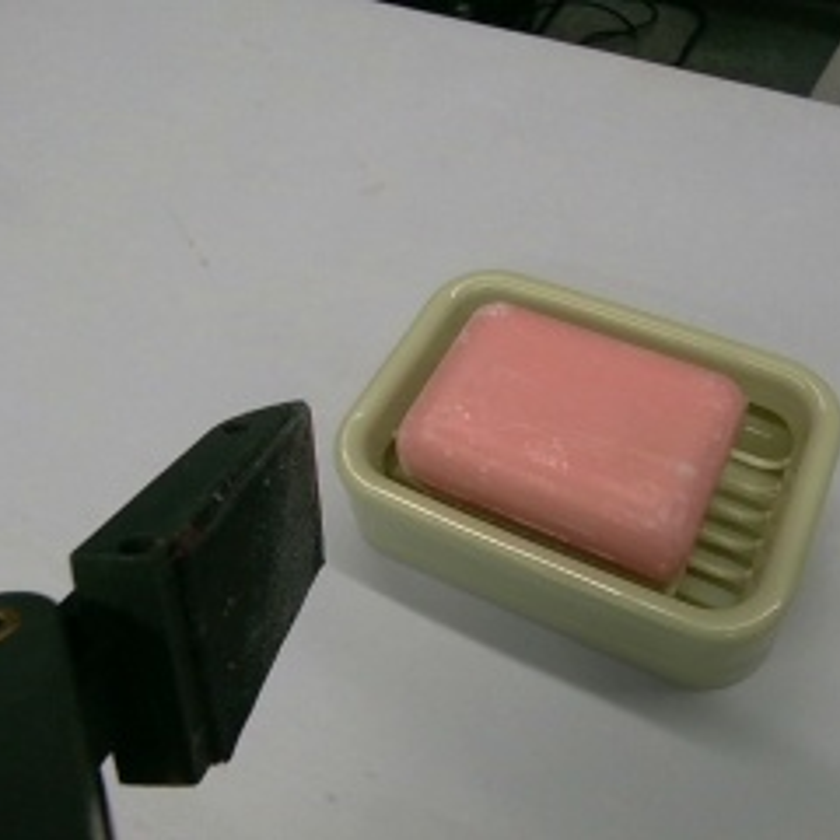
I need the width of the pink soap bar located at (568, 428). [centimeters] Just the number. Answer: 5.2
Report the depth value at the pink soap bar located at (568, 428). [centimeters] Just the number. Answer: 18.4
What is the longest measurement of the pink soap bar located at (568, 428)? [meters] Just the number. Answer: 0.075
